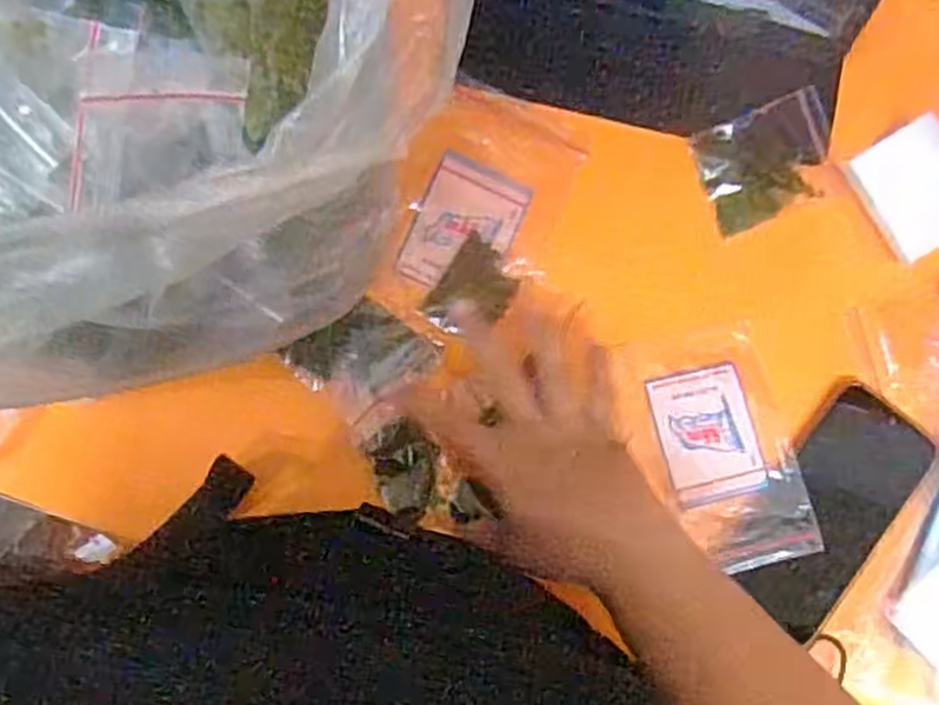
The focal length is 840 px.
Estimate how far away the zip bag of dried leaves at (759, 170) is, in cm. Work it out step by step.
Endpoints: (700, 183), (828, 126)
Real size: about 9.1 cm
Size in pixels = sqrt((828 - 700)^2 + (183 - 126)^2) = 140 px
Distance from the camera = focal length * real size / size in pixels = 840 * 9.1 / 140 = 54.6 cm
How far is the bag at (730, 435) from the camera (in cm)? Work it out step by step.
Endpoints: (673, 338), (757, 569)
Real size: about 15.6 cm
Size in pixels = sqrt((757 - 673)^2 + (569 - 338)^2) = 246 px
Distance from the camera = focal length * real size / size in pixels = 840 * 15.6 / 246 = 53.3 cm
